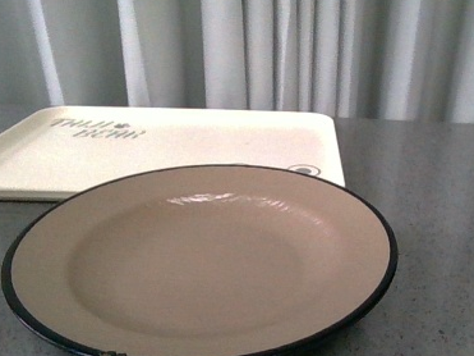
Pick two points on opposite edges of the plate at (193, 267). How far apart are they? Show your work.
Actual size: about 21.4 cm
Opposite edges: (3, 267), (395, 267)
Apparent size = 395 - 3 = 392 px
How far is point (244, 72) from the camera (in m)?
0.693
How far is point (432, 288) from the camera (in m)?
0.351
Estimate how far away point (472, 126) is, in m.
0.700
